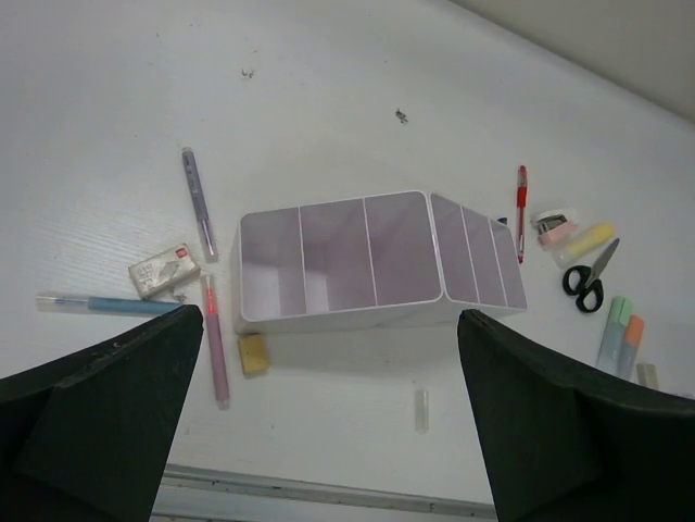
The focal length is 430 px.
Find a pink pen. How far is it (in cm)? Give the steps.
Pixel: (214, 337)
Opposite edges: (206, 275), (224, 407)
Size in the image = √((224 − 206)² + (407 − 275)²) = 133 px
Actual size ≈ 12.0 cm
Distance = focal length × actual size ÷ size in the image = 430 × 12.0 ÷ 133 = 38.8 cm
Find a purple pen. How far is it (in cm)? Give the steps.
Pixel: (198, 201)
Opposite edges: (186, 147), (212, 262)
Size in the image = √((212 − 186)² + (262 − 147)²) = 118 px
Actual size ≈ 12.2 cm
Distance = focal length × actual size ÷ size in the image = 430 × 12.2 ÷ 118 = 44.5 cm
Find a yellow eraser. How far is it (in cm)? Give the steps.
Pixel: (253, 353)
Opposite edges: (249, 334), (257, 375)
Size in the image = √((257 − 249)² + (375 − 334)²) = 42 px
Actual size ≈ 3.7 cm
Distance = focal length × actual size ÷ size in the image = 430 × 3.7 ÷ 42 = 37.9 cm
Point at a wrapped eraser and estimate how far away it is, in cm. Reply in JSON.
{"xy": [163, 270], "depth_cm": 37.4}
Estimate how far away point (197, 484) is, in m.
0.350
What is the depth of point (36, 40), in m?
0.414
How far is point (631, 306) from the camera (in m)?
0.588
